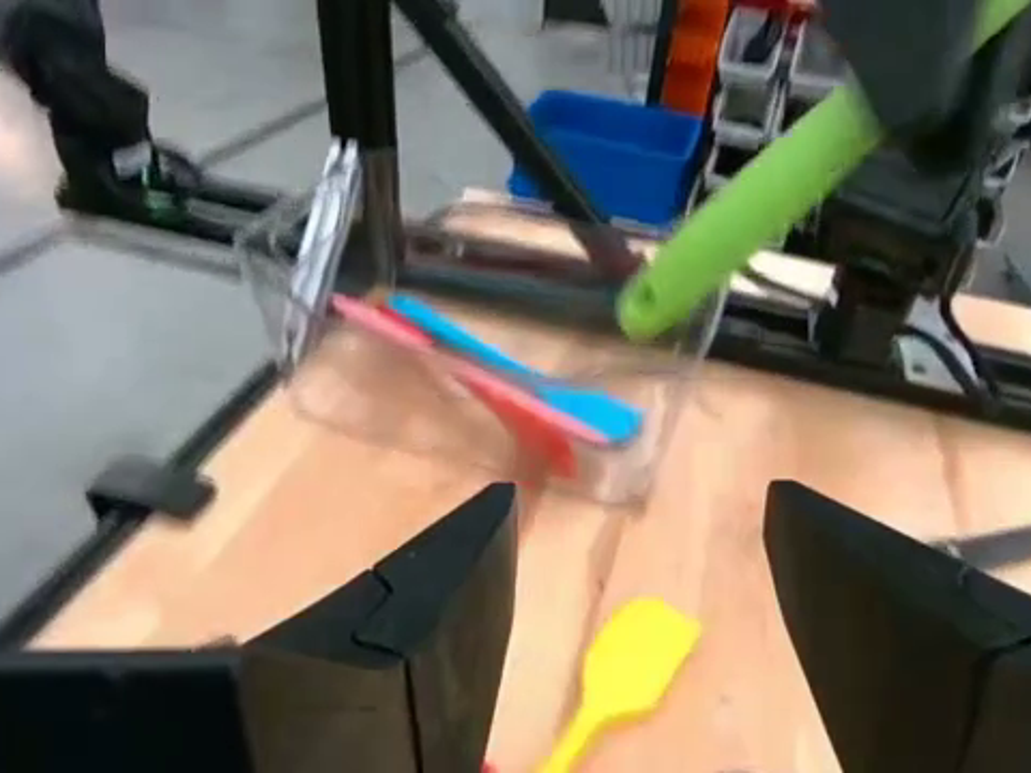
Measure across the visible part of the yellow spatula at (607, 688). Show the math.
True size: about 3.1 cm
Endpoints: (583, 673), (644, 712)
Size in the image = sqrt((644 - 583)^2 + (712 - 673)^2) = 72 px
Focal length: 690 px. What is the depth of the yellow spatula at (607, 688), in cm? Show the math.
Depth = focal length * true size / size in the image = 690 * 3.1 / 72 = 29.7 cm
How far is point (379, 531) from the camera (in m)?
0.357
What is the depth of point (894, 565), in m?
0.074
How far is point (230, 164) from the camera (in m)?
2.658
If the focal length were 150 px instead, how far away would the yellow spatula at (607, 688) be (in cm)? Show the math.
Depth = focal length * true size / size in the image = 150 * 3.1 / 72 = 6.5 cm
